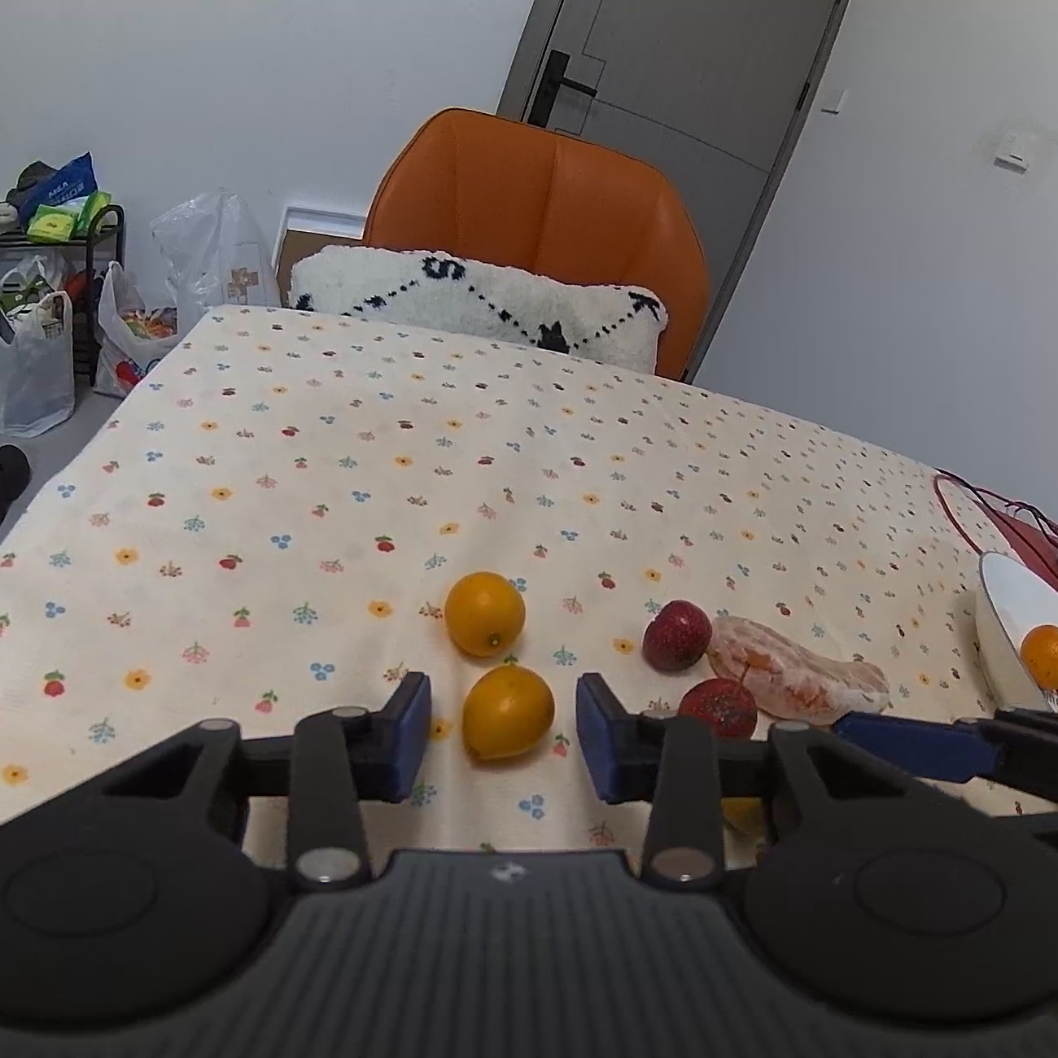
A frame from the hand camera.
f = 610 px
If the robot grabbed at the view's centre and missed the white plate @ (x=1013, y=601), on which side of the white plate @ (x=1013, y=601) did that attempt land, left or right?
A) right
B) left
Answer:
B) left
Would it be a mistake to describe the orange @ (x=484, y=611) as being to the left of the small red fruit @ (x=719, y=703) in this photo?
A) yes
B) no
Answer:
B) no
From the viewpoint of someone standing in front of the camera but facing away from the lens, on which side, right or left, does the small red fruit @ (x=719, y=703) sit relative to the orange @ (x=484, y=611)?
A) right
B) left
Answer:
A) right
